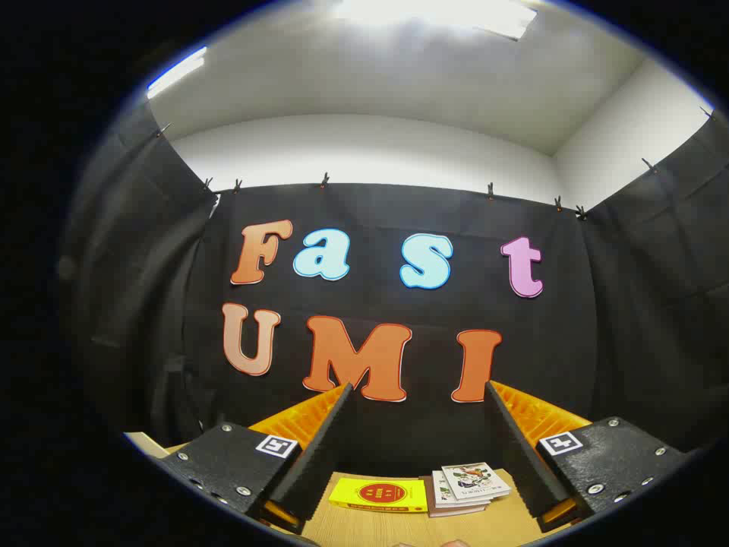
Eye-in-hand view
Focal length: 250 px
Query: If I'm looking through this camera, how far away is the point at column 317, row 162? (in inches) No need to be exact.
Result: 61
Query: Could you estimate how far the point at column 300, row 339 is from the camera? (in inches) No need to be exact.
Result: 33
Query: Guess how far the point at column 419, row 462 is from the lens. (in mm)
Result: 584
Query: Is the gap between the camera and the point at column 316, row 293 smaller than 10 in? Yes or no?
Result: No.
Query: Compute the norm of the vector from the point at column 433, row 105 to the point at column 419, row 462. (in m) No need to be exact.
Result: 2.59
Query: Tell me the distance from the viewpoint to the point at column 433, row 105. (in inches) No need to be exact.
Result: 63
